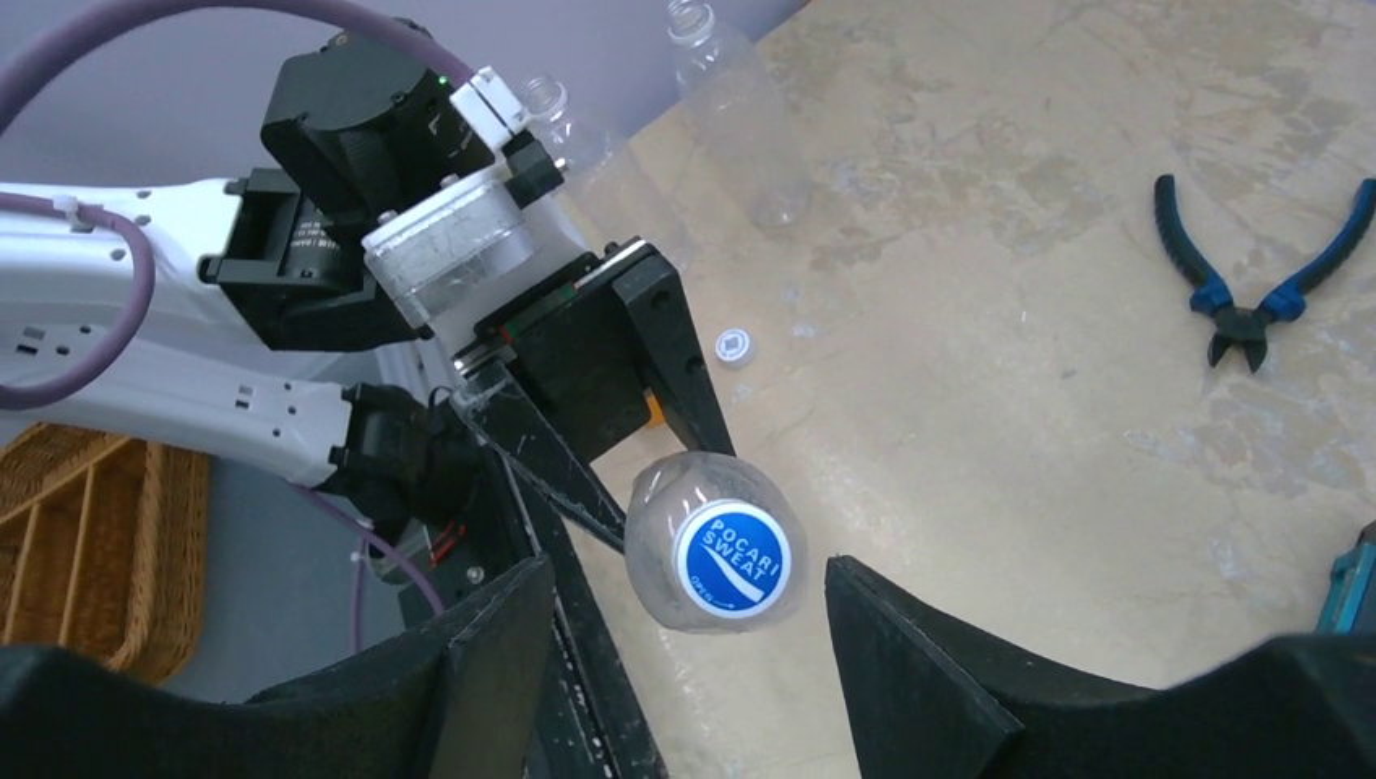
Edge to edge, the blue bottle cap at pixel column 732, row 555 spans 3.0 centimetres.
